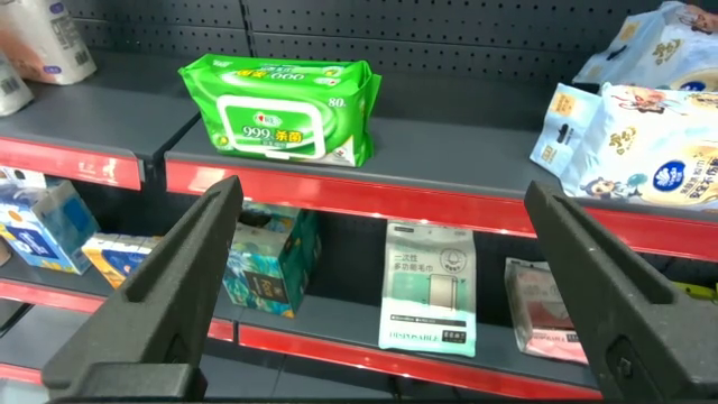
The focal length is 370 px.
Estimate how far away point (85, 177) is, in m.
0.494
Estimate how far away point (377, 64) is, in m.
0.630
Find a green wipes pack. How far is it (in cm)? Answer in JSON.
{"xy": [285, 107], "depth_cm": 37.5}
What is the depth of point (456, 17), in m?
0.562
